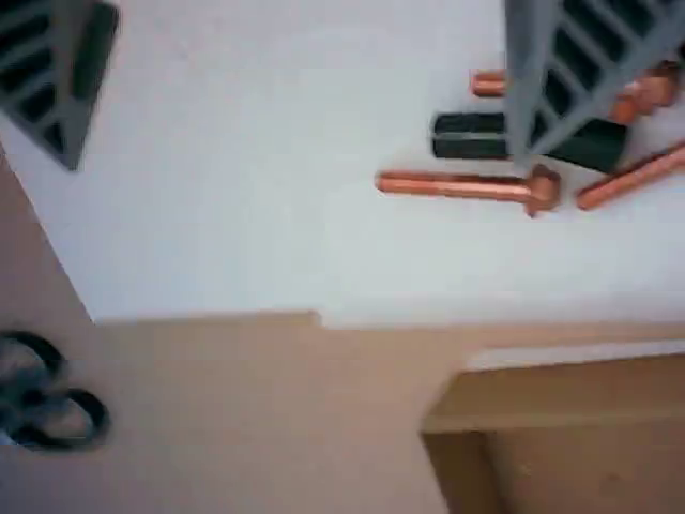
Query: What is the depth value of point (118, 489)? In inches, please.
Result: 11.6 in
Query: Could you work out the distance between point (313, 350) and point (167, 467)? In inches, please.
Result: 5.0 in
Query: Let me know the depth of point (167, 467). In inches, please.
Result: 11.8 in
Query: How far off is point (313, 350) from whoever took this picture? In inches, please.
Result: 10.1 in
Query: What's the camera's distance to point (97, 446)? In inches, please.
Result: 11.7 in
Query: What's the camera's distance to point (109, 495)? In inches, please.
Result: 11.6 in
Query: I want to know how far point (99, 468) is from the camera. In inches, please.
Result: 11.6 in
Query: Tell me the distance from the camera to point (292, 361). In inches, please.
Result: 10.4 in
